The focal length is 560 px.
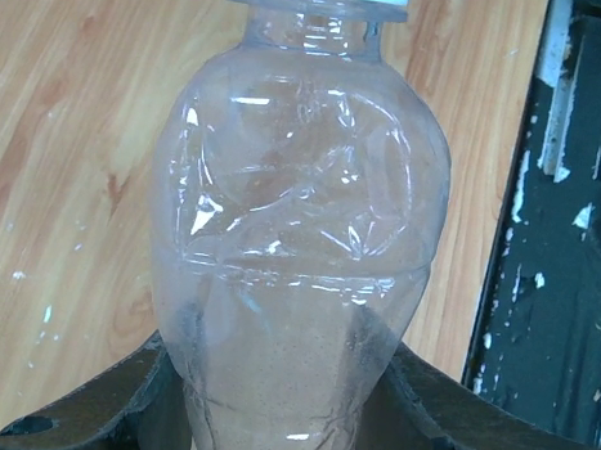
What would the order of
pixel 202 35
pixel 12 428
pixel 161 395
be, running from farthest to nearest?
pixel 202 35 > pixel 161 395 > pixel 12 428

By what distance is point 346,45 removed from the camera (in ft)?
0.324

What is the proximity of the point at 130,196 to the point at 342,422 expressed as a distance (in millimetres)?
229

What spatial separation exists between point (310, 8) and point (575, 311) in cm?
24.8

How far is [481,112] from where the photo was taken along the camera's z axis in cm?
32.1

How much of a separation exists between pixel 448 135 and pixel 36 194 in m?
0.230

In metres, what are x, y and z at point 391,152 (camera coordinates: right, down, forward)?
(0.015, -0.012, 0.095)

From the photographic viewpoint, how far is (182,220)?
0.318 ft

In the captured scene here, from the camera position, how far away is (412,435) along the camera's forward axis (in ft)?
0.258

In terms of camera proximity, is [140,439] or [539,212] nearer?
[140,439]

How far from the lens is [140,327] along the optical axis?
0.918 ft

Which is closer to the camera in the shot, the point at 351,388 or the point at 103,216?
the point at 351,388

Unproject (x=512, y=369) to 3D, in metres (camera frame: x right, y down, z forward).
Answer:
(0.106, 0.072, 0.277)

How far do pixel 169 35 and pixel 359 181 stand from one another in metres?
0.275

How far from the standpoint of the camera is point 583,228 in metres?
0.300

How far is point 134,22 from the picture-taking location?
1.103 ft

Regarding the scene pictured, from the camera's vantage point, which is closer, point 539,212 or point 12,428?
point 12,428

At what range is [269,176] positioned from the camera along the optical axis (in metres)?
0.096

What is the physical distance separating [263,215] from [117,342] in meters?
0.210

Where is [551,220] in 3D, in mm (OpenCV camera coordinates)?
(134, -2, 301)

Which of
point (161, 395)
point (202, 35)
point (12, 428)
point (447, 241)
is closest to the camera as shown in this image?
point (12, 428)

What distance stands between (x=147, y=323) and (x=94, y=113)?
0.413ft

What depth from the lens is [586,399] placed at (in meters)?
0.272
